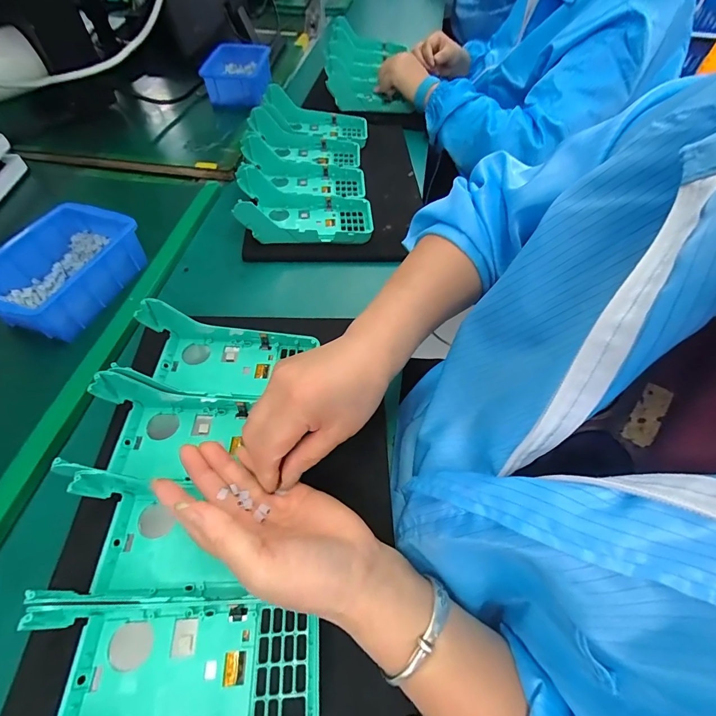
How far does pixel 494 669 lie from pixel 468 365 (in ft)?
0.612

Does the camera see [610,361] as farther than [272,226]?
No

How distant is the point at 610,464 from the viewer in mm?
199

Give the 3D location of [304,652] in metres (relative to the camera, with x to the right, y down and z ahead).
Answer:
(-0.035, 0.196, 0.247)

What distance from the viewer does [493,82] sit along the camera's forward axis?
0.731m

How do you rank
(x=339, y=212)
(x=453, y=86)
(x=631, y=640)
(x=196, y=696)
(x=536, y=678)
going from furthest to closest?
(x=453, y=86)
(x=339, y=212)
(x=196, y=696)
(x=536, y=678)
(x=631, y=640)

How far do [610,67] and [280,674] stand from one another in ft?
2.728

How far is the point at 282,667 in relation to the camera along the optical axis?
24.5cm

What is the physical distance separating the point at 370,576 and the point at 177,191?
0.532 meters

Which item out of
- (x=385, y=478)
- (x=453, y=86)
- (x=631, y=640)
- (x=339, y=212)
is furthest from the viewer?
(x=453, y=86)

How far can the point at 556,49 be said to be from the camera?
0.580 m

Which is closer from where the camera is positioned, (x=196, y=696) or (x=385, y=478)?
(x=196, y=696)

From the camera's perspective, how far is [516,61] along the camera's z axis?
0.667 m

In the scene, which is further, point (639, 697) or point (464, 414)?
point (464, 414)

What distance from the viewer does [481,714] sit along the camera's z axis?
0.659 ft

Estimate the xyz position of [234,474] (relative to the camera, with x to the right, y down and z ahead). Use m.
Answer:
(-0.088, 0.084, 0.266)

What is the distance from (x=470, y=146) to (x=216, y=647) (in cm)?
69.5

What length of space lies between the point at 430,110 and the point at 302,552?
0.708 m

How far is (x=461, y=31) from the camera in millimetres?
1411

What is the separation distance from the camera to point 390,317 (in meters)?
0.283

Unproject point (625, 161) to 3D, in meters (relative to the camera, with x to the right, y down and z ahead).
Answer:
(0.145, -0.107, 0.201)

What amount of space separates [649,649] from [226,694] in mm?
237

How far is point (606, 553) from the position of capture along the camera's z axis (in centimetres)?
14.0
